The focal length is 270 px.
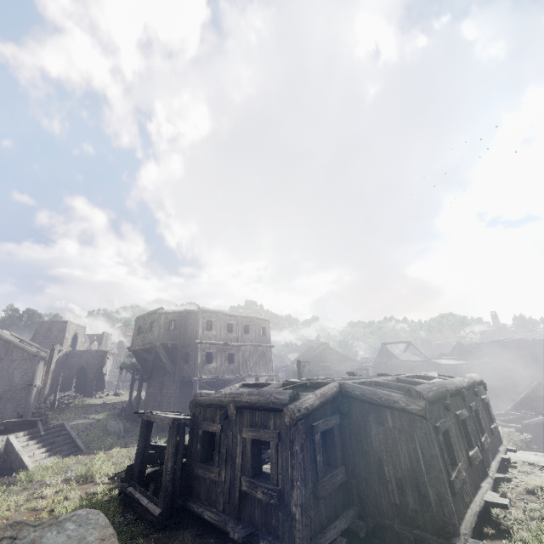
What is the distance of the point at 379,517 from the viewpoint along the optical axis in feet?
22.2

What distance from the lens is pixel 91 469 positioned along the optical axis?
39.9 ft

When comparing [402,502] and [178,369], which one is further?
[178,369]

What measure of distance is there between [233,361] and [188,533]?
17399 millimetres

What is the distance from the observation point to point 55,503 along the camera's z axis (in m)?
9.42

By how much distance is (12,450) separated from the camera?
1326 centimetres

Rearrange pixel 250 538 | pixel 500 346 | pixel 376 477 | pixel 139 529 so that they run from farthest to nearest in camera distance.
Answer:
1. pixel 500 346
2. pixel 139 529
3. pixel 376 477
4. pixel 250 538

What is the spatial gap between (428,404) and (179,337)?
20.9 meters

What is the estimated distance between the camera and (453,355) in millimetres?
47250

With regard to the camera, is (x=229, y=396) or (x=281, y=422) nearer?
(x=281, y=422)

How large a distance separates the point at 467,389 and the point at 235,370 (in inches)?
723

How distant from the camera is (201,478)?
8352 millimetres

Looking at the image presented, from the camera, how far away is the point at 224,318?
83.9 feet

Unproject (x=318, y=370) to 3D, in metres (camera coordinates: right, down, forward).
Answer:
(5.76, 12.20, 33.81)

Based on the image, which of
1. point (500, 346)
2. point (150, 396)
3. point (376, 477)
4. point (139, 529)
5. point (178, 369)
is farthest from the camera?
point (500, 346)

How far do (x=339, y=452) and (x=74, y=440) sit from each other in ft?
57.4

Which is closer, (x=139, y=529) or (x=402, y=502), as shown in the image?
(x=402, y=502)

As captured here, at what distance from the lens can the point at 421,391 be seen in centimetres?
712

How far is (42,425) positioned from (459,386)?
72.1 ft

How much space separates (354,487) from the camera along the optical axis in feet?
24.0

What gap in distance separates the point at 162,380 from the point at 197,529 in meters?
18.0

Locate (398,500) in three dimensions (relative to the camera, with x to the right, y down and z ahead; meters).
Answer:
(3.07, 5.54, 6.61)

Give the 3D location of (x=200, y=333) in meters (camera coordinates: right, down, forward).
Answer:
(-6.07, 5.20, 22.97)
